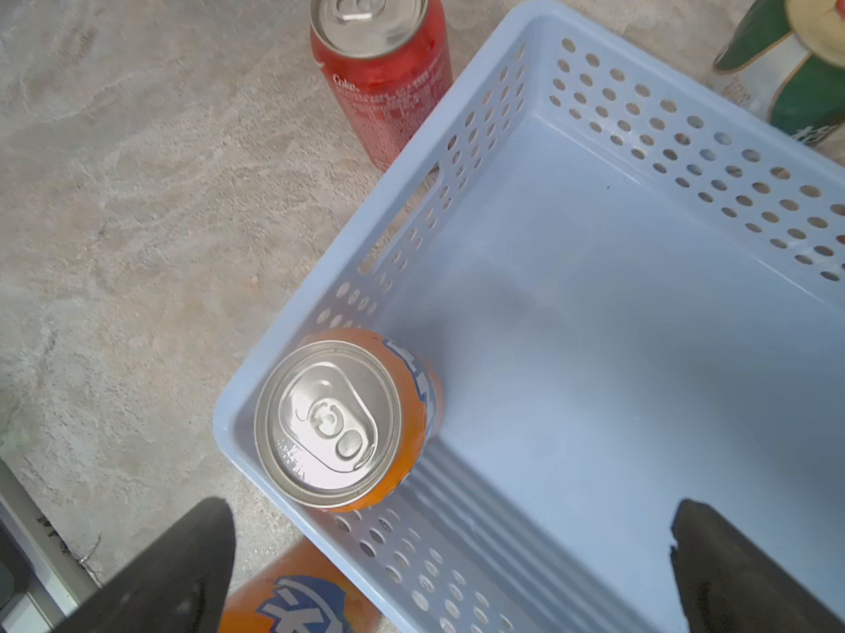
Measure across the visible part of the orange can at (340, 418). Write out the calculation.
True size ≈ 6.2 cm
Edges: (271, 373), (413, 466)
Apparent size = √((413 - 271)² + (466 - 373)²) = 170 px
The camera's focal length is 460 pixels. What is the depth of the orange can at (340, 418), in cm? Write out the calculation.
Depth = focal length × true size / apparent size = 460 × 6.2 / 170 = 16.8 cm
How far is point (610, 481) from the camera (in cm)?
25.7
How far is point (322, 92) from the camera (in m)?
0.34
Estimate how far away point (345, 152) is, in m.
0.32
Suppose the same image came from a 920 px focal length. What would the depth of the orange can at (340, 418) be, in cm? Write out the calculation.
Depth = focal length × true size / apparent size = 920 × 6.2 / 170 = 33.6 cm
